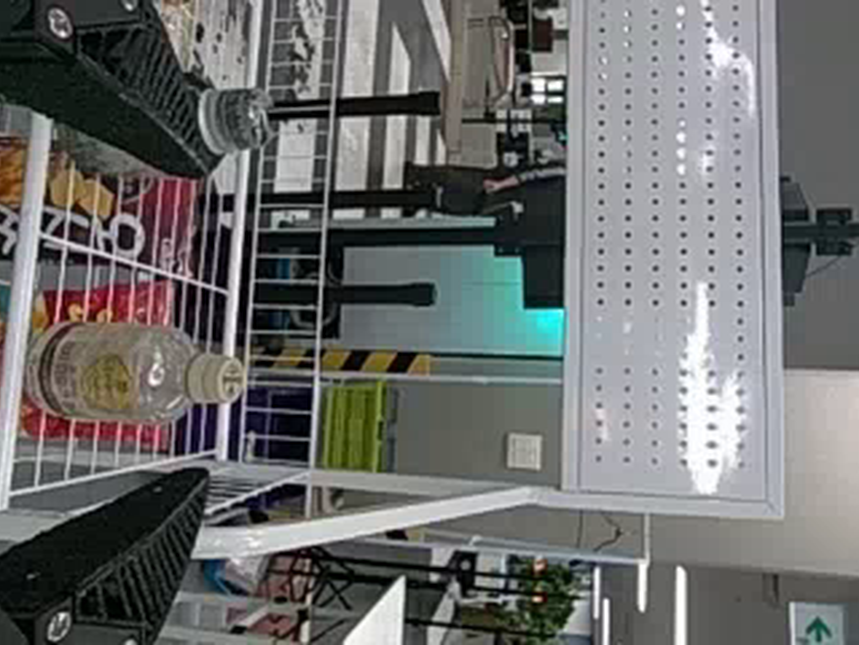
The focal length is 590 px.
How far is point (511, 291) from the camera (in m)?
2.253
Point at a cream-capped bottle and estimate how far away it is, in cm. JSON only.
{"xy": [122, 372], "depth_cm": 34.2}
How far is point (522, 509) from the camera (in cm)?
210.6
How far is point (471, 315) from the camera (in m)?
2.271
